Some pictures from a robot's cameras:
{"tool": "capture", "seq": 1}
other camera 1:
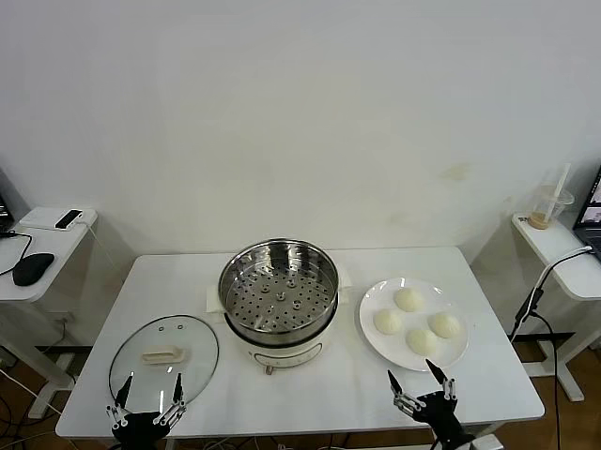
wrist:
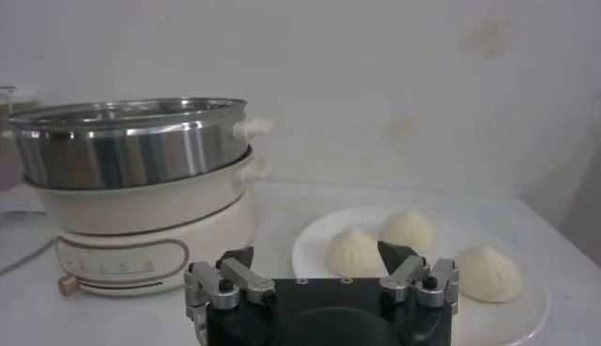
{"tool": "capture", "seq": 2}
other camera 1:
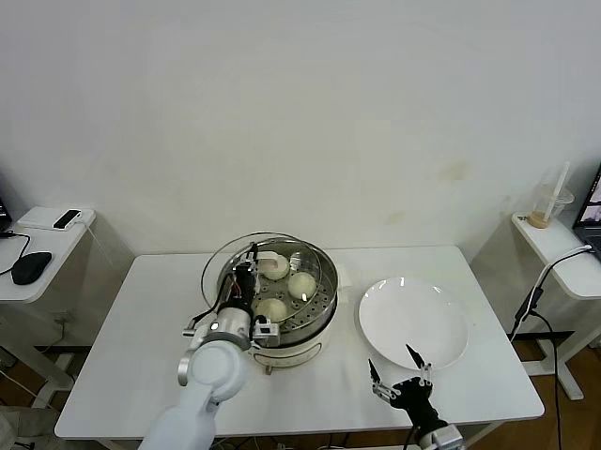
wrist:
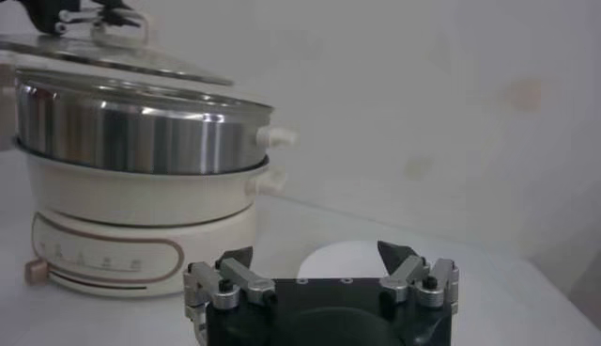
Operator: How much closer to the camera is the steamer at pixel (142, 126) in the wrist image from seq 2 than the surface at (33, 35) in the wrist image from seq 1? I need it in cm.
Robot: 51
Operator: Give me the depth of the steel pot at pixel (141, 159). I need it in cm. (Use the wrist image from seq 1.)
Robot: 33
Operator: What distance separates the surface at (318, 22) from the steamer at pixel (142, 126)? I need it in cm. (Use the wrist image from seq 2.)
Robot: 49
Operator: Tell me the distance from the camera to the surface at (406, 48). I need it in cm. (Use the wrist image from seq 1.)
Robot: 63
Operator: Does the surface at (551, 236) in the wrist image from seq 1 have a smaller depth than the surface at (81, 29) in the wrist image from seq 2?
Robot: No.
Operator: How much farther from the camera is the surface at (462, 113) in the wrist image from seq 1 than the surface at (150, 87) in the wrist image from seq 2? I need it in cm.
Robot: 35
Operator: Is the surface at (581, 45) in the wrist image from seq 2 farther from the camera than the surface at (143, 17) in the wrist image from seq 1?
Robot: No.
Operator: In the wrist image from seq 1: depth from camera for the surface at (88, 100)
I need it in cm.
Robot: 82
